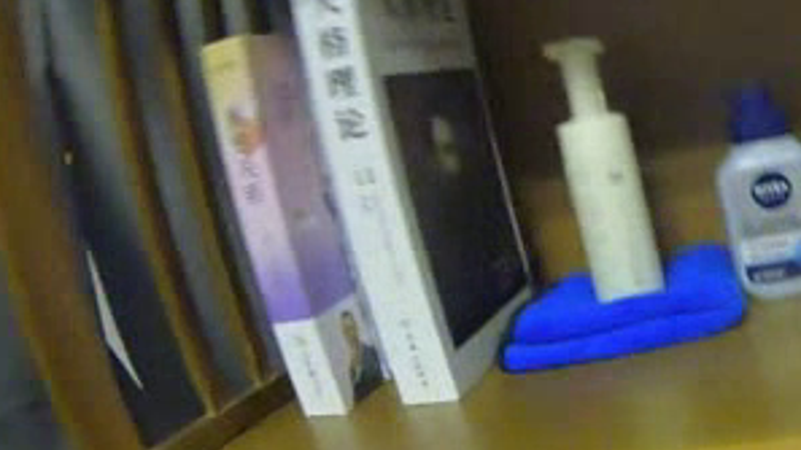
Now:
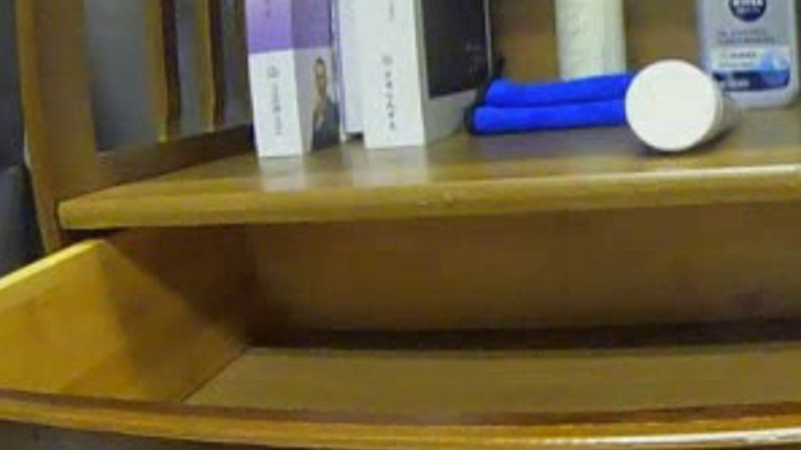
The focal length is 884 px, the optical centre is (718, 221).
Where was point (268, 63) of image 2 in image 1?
[291, 332]
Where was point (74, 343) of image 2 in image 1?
out of view
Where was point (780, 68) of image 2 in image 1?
out of view
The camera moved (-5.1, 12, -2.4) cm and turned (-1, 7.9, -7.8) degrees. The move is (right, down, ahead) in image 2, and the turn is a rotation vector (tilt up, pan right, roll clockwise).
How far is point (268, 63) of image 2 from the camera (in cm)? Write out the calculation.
Same point in image 1: (291, 332)
Lens distortion: too large to triangulate
Estimated depth ≈ 42.5 cm
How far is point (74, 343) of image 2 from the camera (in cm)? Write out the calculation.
Same point in image 1: out of view, so can't triangulate
Estimated depth ≈ 29.1 cm
